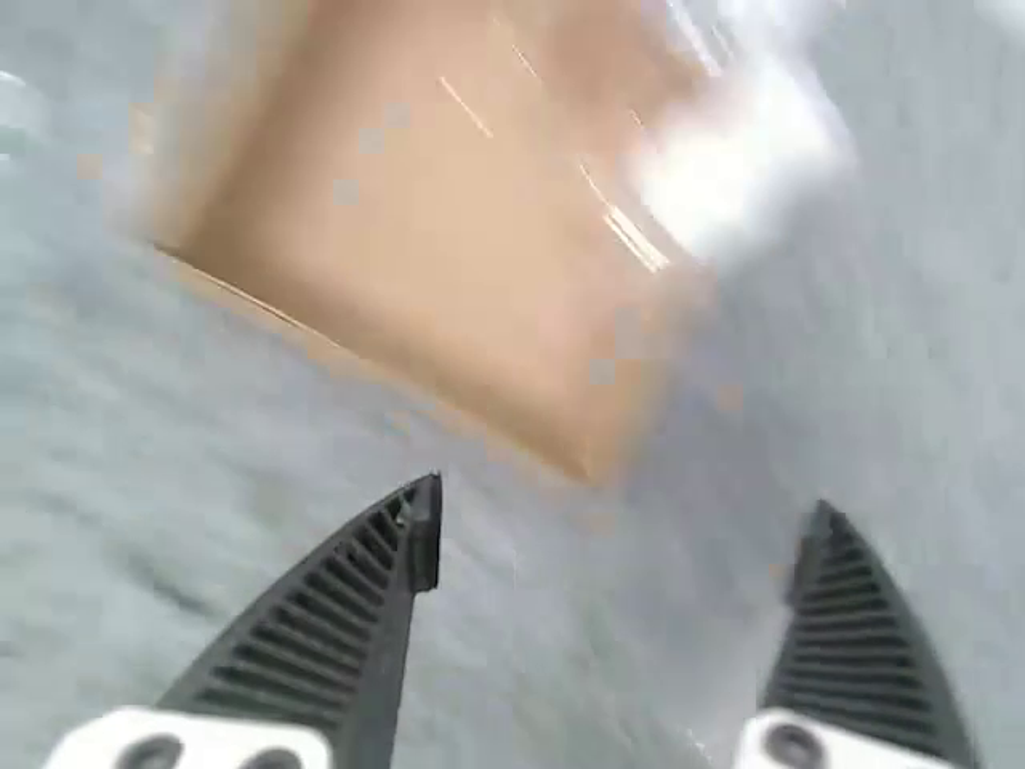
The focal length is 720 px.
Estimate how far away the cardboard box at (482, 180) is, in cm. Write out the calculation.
Real size ≈ 19.3 cm
Opposite edges: (213, 41), (680, 282)
Size in pixels = sqrt((680 - 213)^2 + (282 - 41)^2) = 526 px
Depth = focal length * real size / size in pixels = 720 * 19.3 / 526 = 26.4 cm
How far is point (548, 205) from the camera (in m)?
0.282
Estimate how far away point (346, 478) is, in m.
0.257
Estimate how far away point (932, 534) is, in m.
0.303
